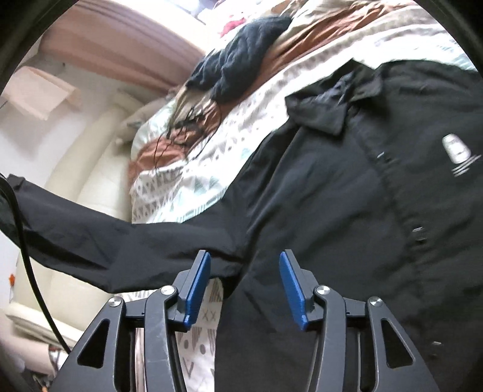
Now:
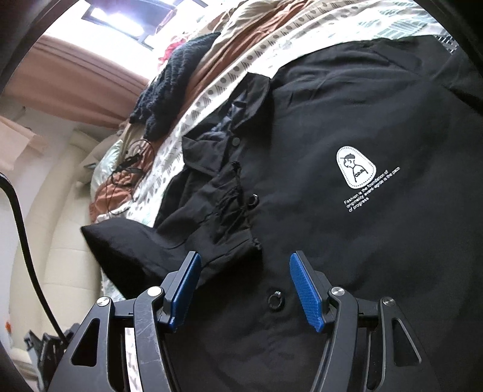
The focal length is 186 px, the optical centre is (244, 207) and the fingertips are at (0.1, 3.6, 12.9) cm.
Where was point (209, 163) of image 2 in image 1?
[325, 124]
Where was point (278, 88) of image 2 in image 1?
[387, 79]
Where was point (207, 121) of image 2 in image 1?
[309, 89]
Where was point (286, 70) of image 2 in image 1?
[389, 67]
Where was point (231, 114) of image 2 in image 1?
[340, 88]
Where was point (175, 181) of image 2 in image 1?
[278, 134]
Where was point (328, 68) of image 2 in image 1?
[424, 76]
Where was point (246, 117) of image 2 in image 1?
[363, 94]
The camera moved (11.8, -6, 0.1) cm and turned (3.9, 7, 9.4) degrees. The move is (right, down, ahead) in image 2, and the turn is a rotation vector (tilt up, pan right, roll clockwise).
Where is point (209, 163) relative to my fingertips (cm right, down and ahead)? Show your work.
Same point in image 1: (325, 124)
Lens distortion: too large to triangulate
Depth by eye ≈ 24.4 cm
Right of the camera ≈ -4.8 cm
Down from the camera ≈ -5.9 cm
Offset = (right, down, depth) - fingertips = (-4.8, -5.9, 24.4) - (0.1, 3.6, 12.9) = (-4.9, -9.5, 11.5) cm
Between the fingers? no
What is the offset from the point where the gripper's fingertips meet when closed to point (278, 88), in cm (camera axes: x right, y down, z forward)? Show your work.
Same point in image 1: (387, 79)
Lens distortion: too large to triangulate
Depth by eye ≈ 20.3 cm
Right of the camera ≈ 4.4 cm
Down from the camera ≈ -15.5 cm
Offset = (right, down, depth) - fingertips = (4.4, -15.5, 20.3) - (0.1, 3.6, 12.9) = (4.3, -19.1, 7.4) cm
Between the fingers? no
